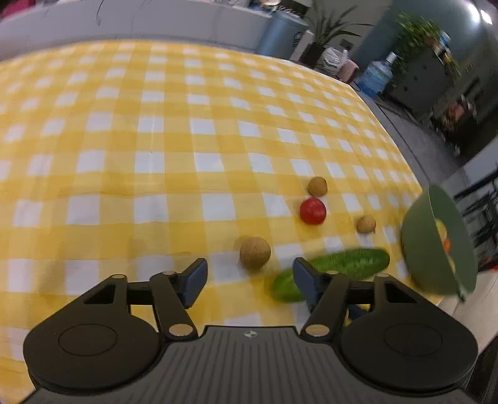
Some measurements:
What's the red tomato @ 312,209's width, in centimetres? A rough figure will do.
3 centimetres
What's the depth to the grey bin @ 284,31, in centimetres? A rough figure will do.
117 centimetres
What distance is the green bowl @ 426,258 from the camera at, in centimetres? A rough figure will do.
24 centimetres
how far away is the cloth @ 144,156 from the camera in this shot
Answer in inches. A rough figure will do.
8 inches
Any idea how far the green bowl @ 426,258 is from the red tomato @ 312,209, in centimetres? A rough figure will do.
19 centimetres
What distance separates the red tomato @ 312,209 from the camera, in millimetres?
238 millimetres
